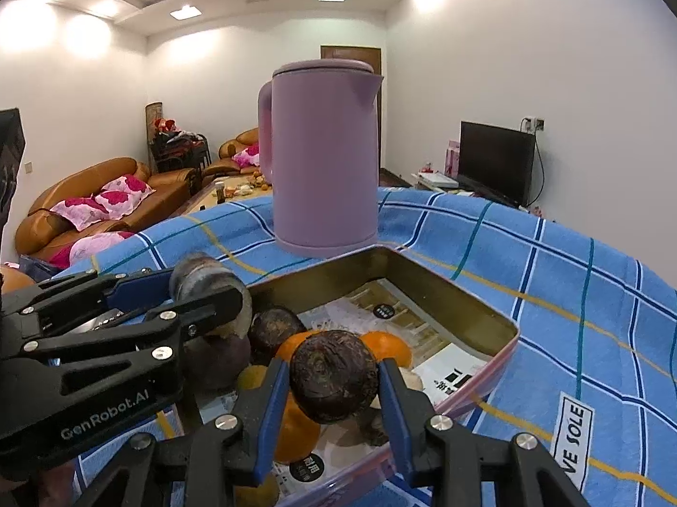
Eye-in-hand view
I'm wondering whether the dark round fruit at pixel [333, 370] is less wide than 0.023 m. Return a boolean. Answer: False
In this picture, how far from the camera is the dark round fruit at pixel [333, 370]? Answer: 0.114 m
